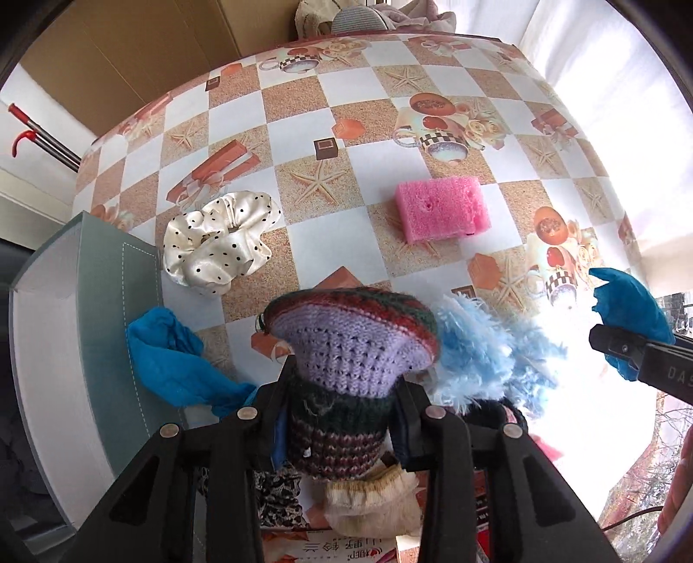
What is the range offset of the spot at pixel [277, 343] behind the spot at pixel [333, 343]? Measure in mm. 114 mm
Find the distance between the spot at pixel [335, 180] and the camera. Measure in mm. 210 mm
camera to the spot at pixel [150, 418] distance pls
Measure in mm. 144 mm
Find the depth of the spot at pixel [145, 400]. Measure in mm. 146 mm
